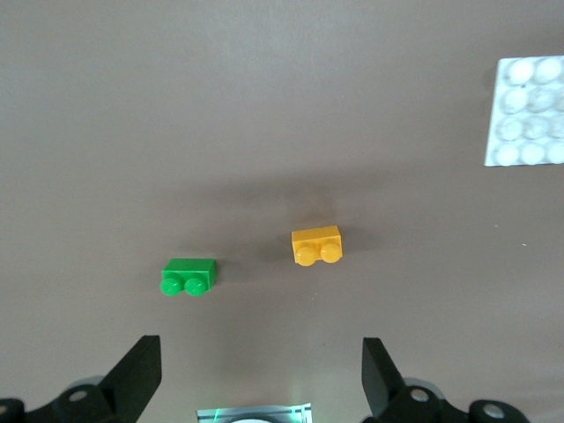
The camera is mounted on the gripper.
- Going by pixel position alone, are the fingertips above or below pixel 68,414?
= above
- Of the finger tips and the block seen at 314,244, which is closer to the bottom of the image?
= the finger tips
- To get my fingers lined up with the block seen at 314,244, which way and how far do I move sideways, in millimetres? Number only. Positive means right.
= 47
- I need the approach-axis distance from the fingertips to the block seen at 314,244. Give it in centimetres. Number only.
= 27.3
